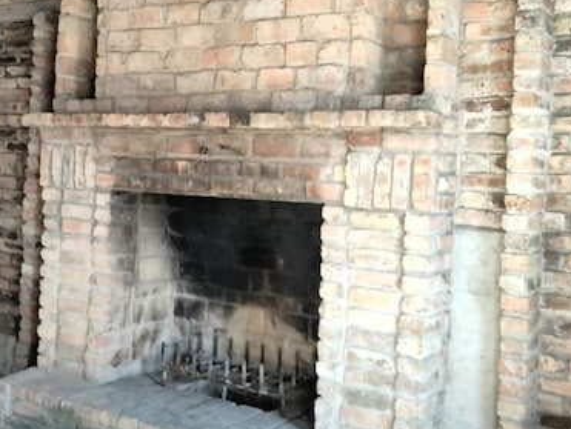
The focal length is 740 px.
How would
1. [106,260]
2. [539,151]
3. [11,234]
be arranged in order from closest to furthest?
[539,151] → [106,260] → [11,234]

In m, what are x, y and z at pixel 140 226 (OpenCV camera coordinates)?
(-0.89, 0.08, 4.50)

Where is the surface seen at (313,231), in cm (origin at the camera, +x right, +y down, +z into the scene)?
(15, 9, 423)

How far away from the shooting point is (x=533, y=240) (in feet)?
11.1

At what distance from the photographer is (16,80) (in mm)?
5172

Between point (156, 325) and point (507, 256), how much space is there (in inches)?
89.0

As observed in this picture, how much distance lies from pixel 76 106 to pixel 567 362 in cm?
286

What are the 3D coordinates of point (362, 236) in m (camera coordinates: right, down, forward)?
(0.35, 0.10, 3.51)

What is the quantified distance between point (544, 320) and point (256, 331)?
5.55ft

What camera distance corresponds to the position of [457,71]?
11.5 feet

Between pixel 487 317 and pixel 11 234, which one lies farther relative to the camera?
pixel 11 234

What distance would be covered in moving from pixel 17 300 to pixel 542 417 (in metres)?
3.50

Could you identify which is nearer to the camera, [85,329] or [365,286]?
[365,286]

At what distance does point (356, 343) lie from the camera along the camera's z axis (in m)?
3.55

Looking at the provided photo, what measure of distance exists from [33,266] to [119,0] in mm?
1908

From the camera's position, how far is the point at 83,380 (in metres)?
4.29

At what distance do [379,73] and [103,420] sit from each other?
2.26 m

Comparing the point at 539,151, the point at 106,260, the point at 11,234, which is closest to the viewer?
the point at 539,151

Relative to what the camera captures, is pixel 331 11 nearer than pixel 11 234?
Yes

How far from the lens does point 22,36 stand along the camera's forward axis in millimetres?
5124

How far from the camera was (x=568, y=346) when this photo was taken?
3.46 metres

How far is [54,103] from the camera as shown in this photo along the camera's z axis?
4337mm

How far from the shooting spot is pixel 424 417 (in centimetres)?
347
